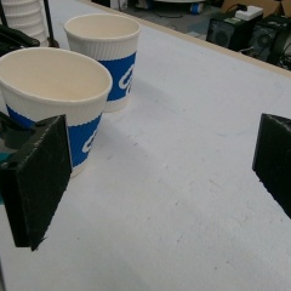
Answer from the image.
Pixel 38,155 appears at a camera distance of 81 millimeters.
The depth at pixel 274,262 is 190 millimeters.
The z-distance from the camera to pixel 176,244 is 196 millimeters.
The vector from the held cup at 51,91 to pixel 252,72 has a length of 323 millimeters.
Seen from the camera, the held cup at 51,91 lies at a depth of 211 millimeters.
